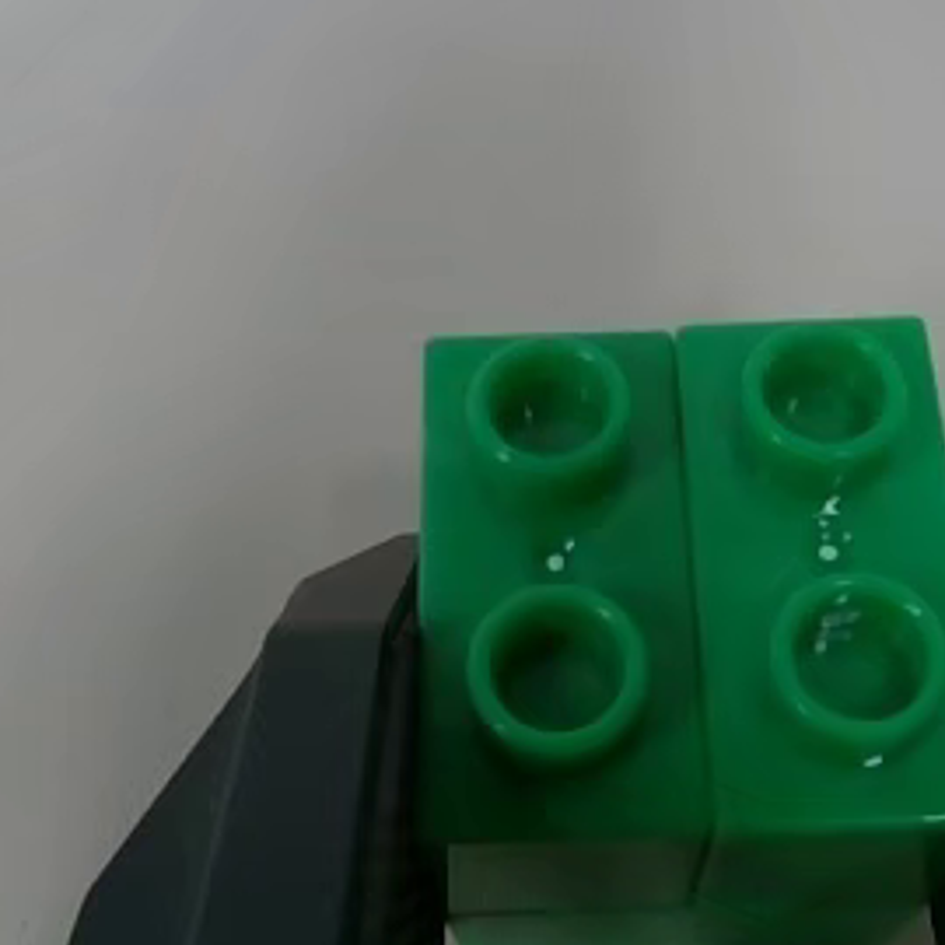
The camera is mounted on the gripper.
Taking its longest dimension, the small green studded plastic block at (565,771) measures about 3.5 centimeters.
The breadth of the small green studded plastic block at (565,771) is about 1.5 centimeters.
